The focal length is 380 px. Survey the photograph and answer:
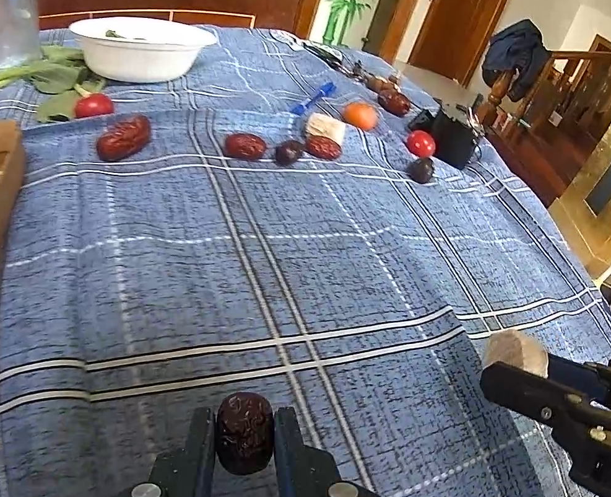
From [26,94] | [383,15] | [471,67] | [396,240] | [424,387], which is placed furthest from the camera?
[471,67]

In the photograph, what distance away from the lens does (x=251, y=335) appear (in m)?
0.177

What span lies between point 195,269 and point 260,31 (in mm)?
515

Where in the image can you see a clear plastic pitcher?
[2,13]

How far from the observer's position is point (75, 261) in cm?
17.3

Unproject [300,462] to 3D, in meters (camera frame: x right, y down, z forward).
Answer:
(0.000, 0.051, 0.082)

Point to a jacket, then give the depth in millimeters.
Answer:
(516,51), 2222 millimeters

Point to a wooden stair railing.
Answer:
(575, 82)

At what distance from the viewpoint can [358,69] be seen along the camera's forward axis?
0.551 metres

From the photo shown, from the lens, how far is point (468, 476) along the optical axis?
155 mm

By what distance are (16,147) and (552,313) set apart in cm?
40.8

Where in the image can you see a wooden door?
[463, 4]

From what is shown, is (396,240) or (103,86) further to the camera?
(103,86)

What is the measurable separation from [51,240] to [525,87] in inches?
126.50

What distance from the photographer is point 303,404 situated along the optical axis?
160 mm

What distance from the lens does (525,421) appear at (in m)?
0.192

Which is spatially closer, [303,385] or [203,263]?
[303,385]

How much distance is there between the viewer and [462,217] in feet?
1.079

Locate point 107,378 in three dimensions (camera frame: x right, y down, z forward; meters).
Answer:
(-0.083, 0.053, 0.138)

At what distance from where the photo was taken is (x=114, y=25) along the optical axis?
0.349 m

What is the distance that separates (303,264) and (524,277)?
0.664 ft

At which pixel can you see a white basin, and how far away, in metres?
(142, 48), 0.289 metres
